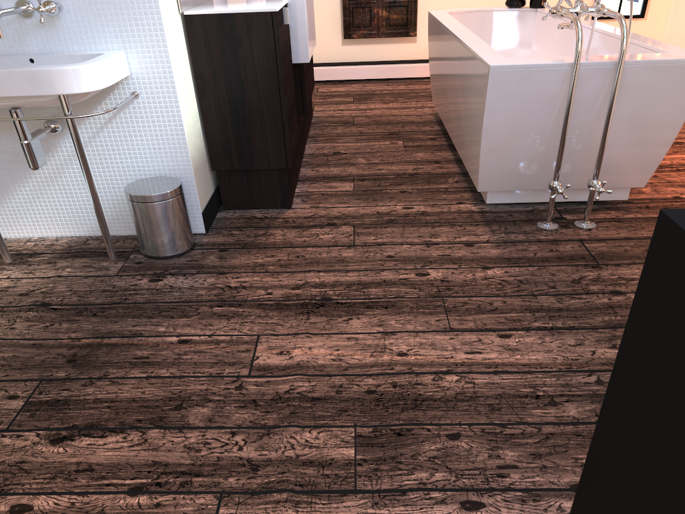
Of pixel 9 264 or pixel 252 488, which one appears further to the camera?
pixel 9 264

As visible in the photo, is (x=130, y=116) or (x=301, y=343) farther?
(x=130, y=116)

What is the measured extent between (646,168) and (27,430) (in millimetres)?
2487

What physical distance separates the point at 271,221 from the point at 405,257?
69 cm

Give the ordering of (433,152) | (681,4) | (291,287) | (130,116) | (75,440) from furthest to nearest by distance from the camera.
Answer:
(681,4)
(433,152)
(130,116)
(291,287)
(75,440)

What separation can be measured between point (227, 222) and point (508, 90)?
130 centimetres

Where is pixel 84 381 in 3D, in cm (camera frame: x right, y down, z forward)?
(-75, 29, 171)

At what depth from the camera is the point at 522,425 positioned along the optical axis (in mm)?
1499

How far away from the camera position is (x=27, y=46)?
216 cm

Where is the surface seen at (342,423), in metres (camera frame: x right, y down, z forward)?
(0.00, 0.37, 1.53)

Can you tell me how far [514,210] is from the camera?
8.76 feet

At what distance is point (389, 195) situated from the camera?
2.88 meters

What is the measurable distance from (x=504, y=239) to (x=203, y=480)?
61.2 inches

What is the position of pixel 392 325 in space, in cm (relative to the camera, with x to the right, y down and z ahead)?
(16, 14, 190)

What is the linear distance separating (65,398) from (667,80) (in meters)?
2.33

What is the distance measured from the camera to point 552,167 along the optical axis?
8.26 ft

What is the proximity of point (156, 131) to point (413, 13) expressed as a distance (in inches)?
143

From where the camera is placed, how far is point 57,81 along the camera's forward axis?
1.90 m

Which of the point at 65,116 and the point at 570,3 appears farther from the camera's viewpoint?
the point at 570,3

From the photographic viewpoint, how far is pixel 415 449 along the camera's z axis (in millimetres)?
1447

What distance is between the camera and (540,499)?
1.31 meters

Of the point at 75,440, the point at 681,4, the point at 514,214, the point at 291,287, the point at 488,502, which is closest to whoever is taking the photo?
the point at 488,502

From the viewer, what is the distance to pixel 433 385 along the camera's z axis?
1.64 meters
